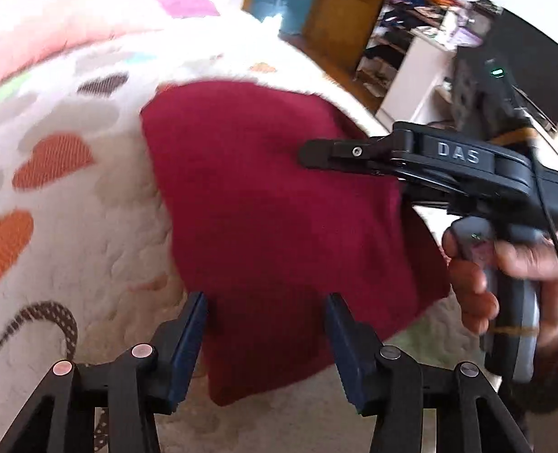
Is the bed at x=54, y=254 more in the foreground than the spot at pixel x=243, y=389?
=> No
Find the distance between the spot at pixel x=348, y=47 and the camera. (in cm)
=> 213.5cm
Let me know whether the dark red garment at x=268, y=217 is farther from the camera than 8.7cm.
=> Yes
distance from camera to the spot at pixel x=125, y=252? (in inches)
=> 6.6in
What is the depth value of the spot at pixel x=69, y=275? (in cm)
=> 14.3cm
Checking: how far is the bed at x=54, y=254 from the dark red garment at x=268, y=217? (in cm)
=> 15.0cm
